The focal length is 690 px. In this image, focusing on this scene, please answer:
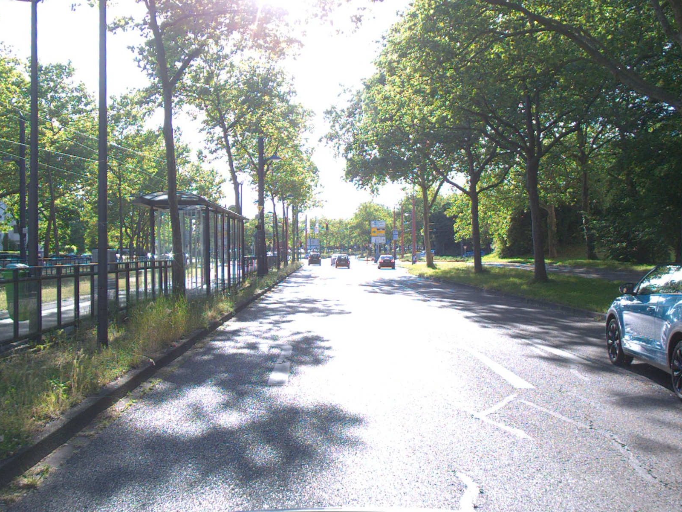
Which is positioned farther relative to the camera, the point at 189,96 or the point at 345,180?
the point at 345,180

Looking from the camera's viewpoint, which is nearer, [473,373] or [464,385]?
[464,385]

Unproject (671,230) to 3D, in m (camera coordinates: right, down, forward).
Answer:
(16.19, -1.19, 34.10)

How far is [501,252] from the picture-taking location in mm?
70151

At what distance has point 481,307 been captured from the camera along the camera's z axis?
20184 mm

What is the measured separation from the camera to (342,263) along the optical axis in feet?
255

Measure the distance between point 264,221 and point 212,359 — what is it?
85.4 ft

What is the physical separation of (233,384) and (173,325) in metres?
2.92

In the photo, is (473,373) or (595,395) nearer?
(595,395)

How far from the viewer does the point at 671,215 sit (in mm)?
34411

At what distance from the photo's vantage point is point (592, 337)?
1301 cm

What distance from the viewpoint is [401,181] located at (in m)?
64.7

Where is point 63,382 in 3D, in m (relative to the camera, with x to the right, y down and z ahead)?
(-2.61, 1.13, 6.43)

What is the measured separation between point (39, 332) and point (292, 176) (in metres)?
45.6

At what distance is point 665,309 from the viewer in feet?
27.3

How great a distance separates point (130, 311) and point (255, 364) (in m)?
4.55

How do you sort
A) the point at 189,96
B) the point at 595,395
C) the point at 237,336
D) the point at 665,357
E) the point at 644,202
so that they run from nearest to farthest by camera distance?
the point at 595,395, the point at 665,357, the point at 237,336, the point at 189,96, the point at 644,202

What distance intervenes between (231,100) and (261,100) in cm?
335

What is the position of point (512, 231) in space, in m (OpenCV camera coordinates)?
(16.81, -2.26, 67.81)

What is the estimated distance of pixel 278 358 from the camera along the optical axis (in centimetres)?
986

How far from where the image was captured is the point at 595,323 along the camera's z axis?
599 inches

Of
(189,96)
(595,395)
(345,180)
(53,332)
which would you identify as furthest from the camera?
(345,180)

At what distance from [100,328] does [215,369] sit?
1.74 metres
